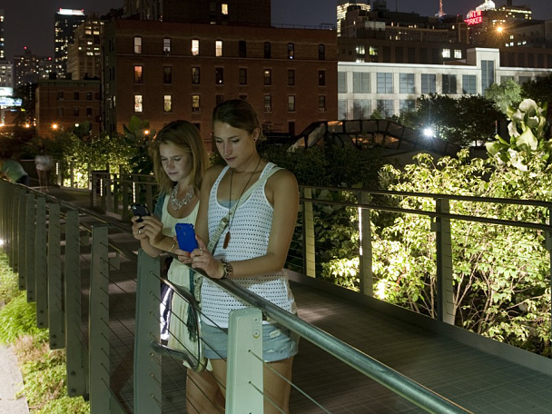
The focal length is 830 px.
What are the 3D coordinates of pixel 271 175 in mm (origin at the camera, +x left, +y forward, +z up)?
(16, 3598, 134)

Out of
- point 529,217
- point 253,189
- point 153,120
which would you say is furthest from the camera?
point 153,120

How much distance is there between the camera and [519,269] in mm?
9647

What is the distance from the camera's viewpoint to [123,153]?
1344 inches

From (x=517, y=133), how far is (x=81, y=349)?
22.4 ft

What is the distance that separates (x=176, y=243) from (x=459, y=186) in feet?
24.4

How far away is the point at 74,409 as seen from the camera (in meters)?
6.61

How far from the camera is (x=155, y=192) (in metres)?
18.0

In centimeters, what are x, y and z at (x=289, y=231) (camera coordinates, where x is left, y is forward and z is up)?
(-6, 353, -10)

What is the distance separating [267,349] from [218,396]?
746 millimetres

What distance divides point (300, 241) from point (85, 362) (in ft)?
18.6

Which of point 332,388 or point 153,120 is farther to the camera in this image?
point 153,120

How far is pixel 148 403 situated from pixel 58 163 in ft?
127

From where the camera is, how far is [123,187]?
64.9ft

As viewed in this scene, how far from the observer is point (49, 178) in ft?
121

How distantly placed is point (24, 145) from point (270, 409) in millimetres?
77769

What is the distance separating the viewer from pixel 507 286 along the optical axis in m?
10.3

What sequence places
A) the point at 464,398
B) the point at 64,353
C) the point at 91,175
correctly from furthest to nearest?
the point at 91,175 → the point at 64,353 → the point at 464,398

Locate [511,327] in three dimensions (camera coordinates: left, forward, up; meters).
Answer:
(-2.76, 9.54, -1.41)

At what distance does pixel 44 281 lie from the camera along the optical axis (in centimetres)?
793

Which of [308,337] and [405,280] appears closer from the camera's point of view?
[308,337]

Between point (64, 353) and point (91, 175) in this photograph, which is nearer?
point (64, 353)

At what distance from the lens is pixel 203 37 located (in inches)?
3032
